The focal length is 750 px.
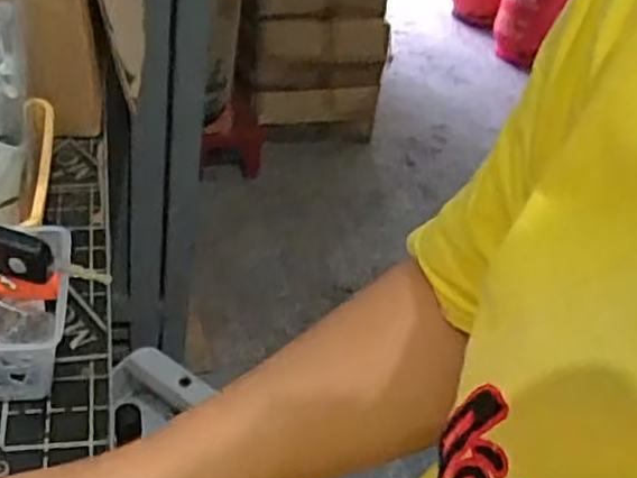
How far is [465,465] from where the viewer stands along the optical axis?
239 mm

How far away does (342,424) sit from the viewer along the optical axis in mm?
357

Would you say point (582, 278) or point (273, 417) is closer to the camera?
point (582, 278)

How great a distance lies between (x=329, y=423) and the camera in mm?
354

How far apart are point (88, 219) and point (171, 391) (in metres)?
0.76

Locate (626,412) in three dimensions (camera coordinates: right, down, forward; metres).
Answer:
(0.077, 0.044, 0.195)

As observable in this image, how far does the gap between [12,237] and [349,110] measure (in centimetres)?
219.4

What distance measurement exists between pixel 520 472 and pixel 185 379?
3.622 feet

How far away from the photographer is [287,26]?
7.743ft

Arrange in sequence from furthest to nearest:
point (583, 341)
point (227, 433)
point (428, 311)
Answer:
point (428, 311), point (227, 433), point (583, 341)

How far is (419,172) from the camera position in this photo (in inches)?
103.82

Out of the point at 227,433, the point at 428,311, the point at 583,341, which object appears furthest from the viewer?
the point at 428,311

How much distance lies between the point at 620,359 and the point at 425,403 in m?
0.18

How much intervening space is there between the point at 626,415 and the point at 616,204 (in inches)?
2.60

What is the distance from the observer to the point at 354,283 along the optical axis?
2.09 meters

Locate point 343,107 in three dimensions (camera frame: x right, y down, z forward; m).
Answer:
(0.078, -0.438, 2.584)

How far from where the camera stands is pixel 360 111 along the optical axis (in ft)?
8.60

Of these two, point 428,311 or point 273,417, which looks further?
point 428,311

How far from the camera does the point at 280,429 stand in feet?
1.13

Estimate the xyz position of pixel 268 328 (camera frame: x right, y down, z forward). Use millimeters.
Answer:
(-136, 240, 1994)

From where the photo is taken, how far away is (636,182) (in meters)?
0.23

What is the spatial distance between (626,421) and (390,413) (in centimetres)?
18.4

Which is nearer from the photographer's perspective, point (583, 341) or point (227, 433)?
point (583, 341)
